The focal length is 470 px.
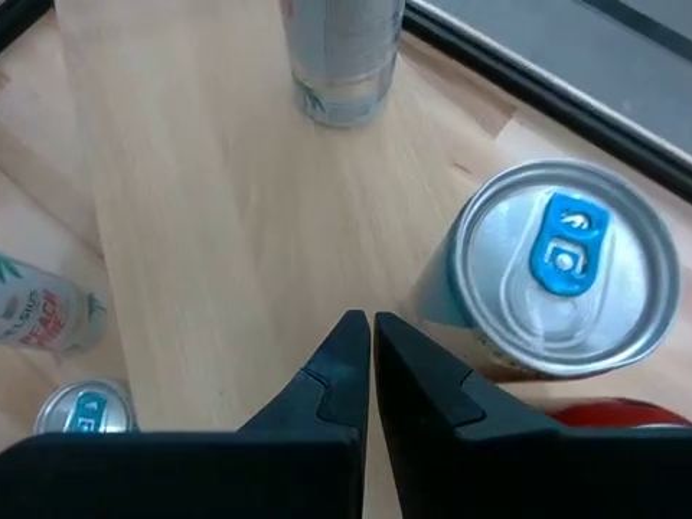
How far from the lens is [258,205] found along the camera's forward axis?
25.7 cm

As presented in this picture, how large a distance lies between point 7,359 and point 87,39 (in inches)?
10.51

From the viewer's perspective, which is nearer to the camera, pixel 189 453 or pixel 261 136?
pixel 189 453

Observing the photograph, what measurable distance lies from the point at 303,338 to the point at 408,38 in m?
0.352

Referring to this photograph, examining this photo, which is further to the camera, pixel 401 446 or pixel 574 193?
pixel 574 193

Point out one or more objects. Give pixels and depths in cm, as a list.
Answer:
- blue-tabbed can [554, 281]: 10.8 cm

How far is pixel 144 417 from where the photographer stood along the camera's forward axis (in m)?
0.228

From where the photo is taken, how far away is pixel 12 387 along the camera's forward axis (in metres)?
0.374

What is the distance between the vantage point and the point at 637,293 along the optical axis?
4.24 inches

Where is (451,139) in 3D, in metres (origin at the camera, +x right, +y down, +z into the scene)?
(0.096, -0.110, 0.430)

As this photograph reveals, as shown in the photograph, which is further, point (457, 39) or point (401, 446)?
point (457, 39)

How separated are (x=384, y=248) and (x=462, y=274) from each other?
5.57 inches

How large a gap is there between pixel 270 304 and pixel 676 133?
5.047 ft

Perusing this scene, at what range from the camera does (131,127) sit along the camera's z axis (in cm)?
27.2

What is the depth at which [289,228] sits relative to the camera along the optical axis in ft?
0.832

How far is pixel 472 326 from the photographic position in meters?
0.109

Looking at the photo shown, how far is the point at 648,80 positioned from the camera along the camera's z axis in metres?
1.409

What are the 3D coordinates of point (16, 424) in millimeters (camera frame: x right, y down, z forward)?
(-264, 132, 366)
